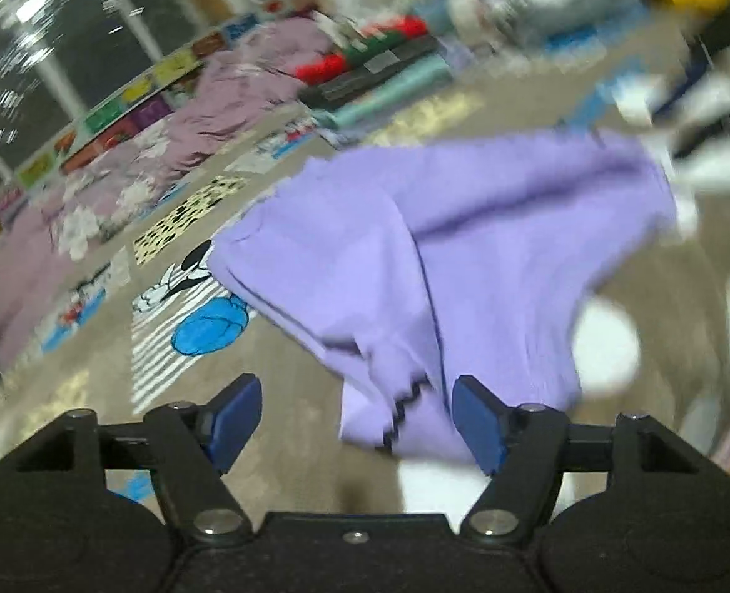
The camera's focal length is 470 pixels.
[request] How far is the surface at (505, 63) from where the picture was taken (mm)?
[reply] 629
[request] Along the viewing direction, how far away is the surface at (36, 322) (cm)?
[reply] 103.0
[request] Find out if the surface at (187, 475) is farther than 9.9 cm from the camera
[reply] No
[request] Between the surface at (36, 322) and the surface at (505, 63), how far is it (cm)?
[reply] 124.4
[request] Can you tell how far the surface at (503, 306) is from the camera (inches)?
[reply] 9.5
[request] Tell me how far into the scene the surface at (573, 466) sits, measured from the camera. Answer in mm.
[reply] 91
